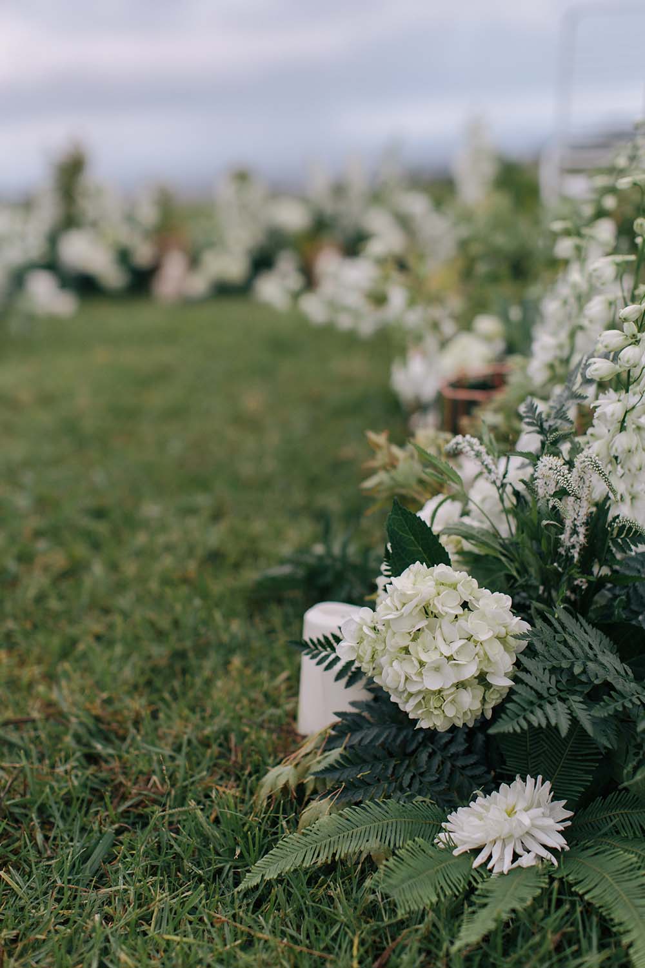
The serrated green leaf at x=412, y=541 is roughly 3 in across.
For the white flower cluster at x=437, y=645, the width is 6 in.
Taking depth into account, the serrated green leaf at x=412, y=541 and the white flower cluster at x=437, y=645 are 5 in apart.
